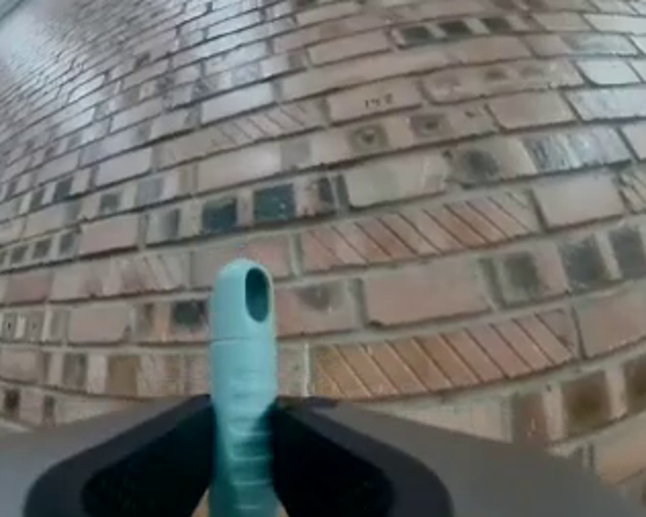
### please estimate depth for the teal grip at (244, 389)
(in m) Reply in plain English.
The teal grip at (244, 389) lies at roughly 0.101 meters from the camera.

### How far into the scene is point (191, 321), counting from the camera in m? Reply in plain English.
The range from the camera to point (191, 321) is 0.298 meters.

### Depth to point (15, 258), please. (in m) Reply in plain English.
The estimated depth of point (15, 258) from the camera is 0.363 meters.

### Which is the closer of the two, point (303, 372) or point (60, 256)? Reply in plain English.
Checking point (303, 372) against point (60, 256), the one with less depth is point (303, 372).

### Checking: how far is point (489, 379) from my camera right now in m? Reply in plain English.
Point (489, 379) has a depth from the camera of 0.252 meters.

